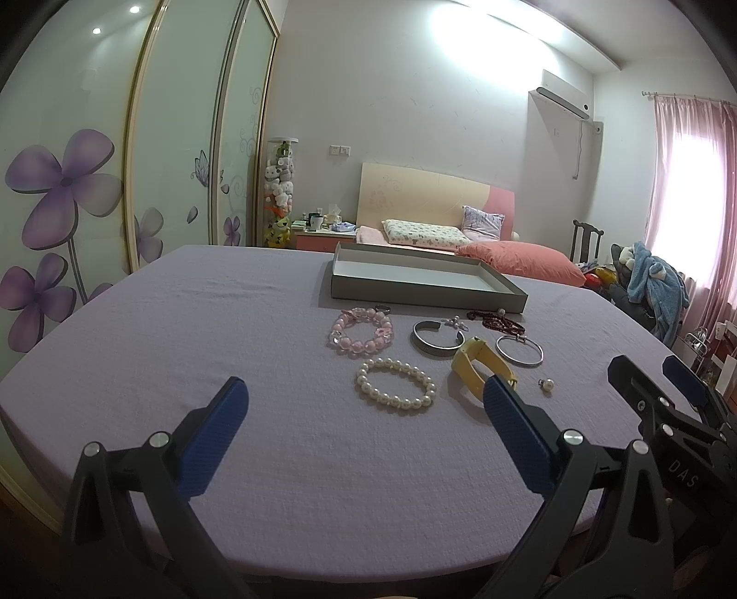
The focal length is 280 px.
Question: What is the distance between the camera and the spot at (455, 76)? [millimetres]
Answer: 1874 mm.

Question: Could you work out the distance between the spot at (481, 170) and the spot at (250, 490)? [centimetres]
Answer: 274.6 cm.

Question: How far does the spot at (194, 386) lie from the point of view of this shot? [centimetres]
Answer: 20.7 cm.

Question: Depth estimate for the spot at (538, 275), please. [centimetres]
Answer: 129.2 cm.

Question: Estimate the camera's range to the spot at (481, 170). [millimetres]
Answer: 2268 mm.

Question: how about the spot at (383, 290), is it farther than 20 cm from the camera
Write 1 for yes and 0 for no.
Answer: 1

